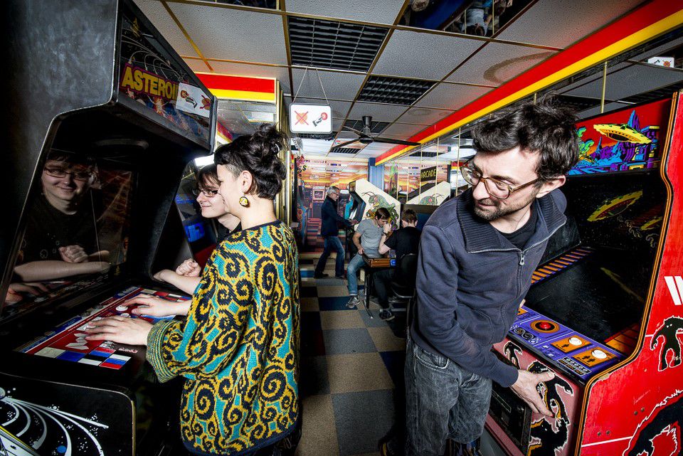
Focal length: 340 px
**Question:** How far is the spot at pixel (88, 83) from the man's navy zip-up jacket @ (476, 283)?
**Answer:** 0.832 m

**Question:** What's the distance to the man's navy zip-up jacket @ (476, 283) from the camera position?
**Answer:** 0.795 m

**Question:** Estimate the real-world distance between the spot at pixel (39, 262) and the spot at pixel (55, 67).
**Answer:** 0.462 m

**Question:** depth check: the spot at pixel (88, 83) beyond the spot at pixel (39, 262)? (yes/no)
**Answer:** no

**Question:** Tell me the distance between the camera and the spot at pixel (55, 67).
**Answer:** 0.506 m

**Question:** Give me the depth of the spot at pixel (221, 279).
**Answer:** 0.632 m

